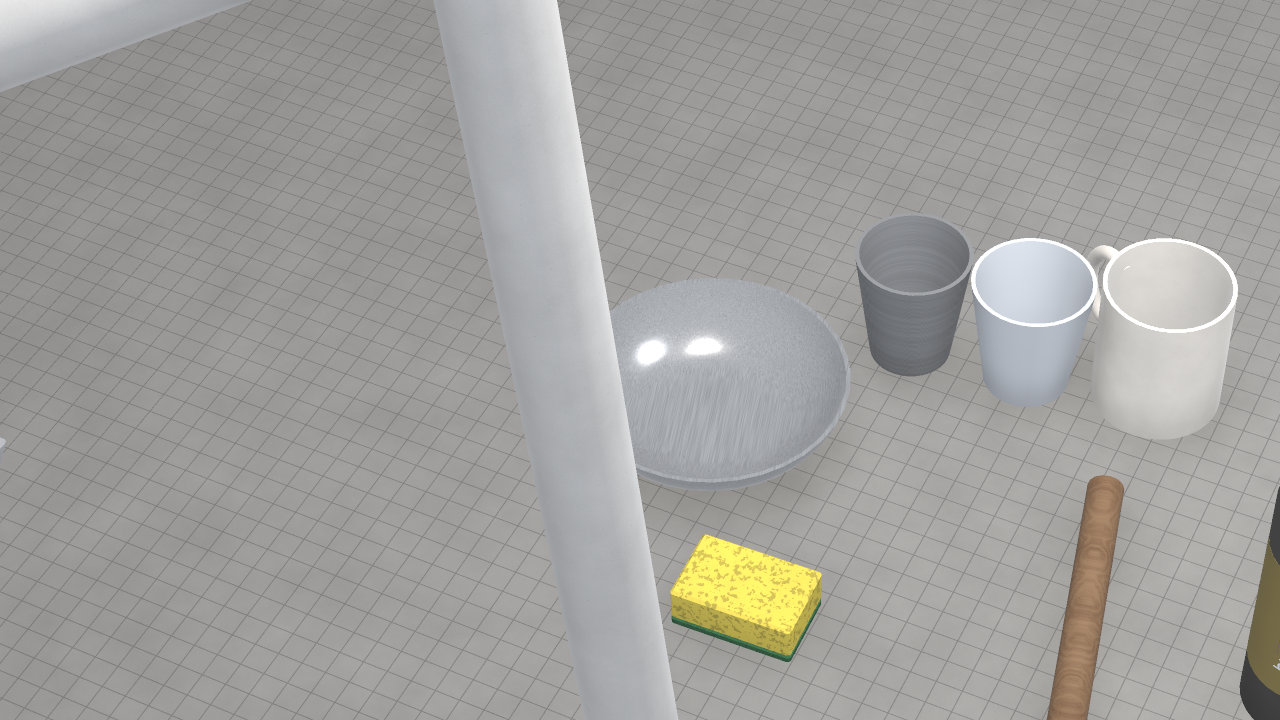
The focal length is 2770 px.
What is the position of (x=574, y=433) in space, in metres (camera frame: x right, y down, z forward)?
(-0.030, 0.034, 1.266)

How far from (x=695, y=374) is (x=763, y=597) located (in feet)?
0.76

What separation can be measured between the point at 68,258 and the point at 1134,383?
2.632 feet

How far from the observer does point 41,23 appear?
3.696ft

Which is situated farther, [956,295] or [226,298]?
[226,298]

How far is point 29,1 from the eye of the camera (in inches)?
44.32

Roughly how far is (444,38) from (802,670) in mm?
786

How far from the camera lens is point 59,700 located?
5.936ft

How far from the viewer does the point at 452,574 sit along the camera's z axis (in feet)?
6.13

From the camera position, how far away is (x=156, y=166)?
2.16 metres

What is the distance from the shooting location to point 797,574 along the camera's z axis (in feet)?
5.96

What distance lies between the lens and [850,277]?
204.9 centimetres

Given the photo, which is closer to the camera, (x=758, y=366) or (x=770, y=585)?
(x=770, y=585)

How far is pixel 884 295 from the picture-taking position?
6.272 feet

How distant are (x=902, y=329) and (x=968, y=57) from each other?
365mm

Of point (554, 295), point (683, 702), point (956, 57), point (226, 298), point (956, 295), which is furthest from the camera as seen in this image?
point (956, 57)

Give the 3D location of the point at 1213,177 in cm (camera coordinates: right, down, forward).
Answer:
(43.7, -13.9, 210.7)
